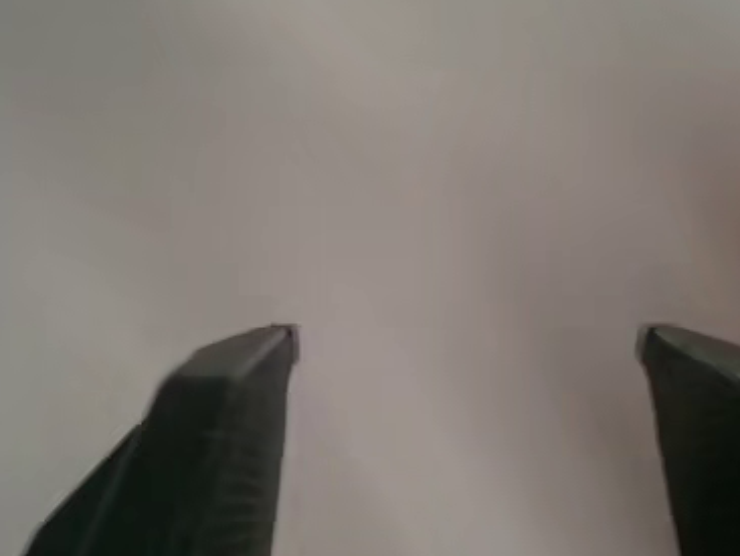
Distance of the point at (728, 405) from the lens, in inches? 2.8 inches.
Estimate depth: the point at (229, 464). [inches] 2.7 inches.
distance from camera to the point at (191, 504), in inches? 2.5 inches.
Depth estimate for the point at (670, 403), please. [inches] 3.5 inches.
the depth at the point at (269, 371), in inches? 3.4 inches.
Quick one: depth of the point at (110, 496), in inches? 2.5 inches.
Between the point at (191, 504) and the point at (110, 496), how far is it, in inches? 0.3 inches.
